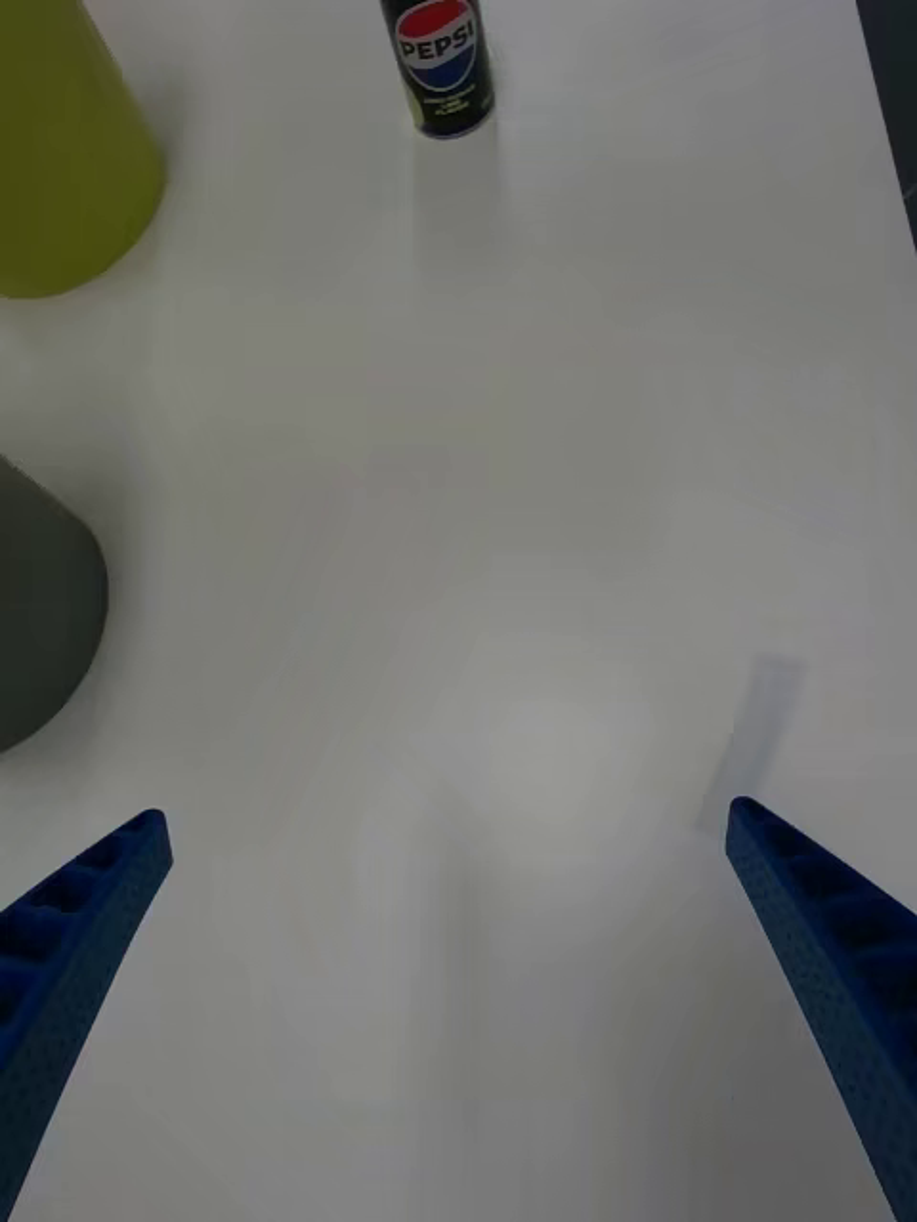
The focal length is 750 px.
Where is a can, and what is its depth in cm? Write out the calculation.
Location: (440, 67)
Opposite edges: (400, 72), (487, 56)
Apparent span = √((487 − 400)² + (72 − 56)²) = 88 px
True span ≈ 5.1 cm
Distance from the camera = focal length × true span ÷ apparent span = 750 × 5.1 ÷ 88 = 43.5 cm
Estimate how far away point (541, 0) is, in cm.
48.0
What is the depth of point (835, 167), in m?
0.410
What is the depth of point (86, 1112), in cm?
33.3
